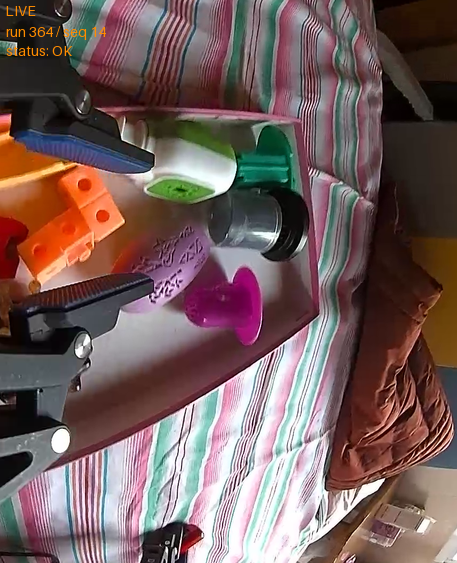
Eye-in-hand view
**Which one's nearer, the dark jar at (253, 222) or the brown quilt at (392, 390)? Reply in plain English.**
Pretty sure it's the dark jar.

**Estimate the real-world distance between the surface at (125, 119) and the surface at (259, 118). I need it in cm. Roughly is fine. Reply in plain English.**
It's about 12 cm.

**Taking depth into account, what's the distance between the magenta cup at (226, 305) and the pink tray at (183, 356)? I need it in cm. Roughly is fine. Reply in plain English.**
Around 5 cm, point to point.

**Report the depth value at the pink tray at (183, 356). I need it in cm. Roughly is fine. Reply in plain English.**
That's 24 cm.

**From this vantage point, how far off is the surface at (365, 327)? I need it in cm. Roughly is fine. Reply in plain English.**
Close to 44 cm.

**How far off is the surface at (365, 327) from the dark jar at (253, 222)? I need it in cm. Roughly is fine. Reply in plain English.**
Approximately 30 cm.

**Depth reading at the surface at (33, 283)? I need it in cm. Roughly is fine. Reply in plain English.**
14 cm.

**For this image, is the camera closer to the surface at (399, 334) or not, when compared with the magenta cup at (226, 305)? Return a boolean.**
false

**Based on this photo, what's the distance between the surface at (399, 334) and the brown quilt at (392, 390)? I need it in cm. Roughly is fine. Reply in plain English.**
Straight line: 10 cm.

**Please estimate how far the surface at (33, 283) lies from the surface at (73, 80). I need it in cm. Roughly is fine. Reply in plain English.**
roughly 11 cm

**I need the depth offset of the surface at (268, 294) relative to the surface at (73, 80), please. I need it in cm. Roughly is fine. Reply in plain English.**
By about 23 cm.

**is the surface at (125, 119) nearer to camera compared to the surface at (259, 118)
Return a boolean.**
true

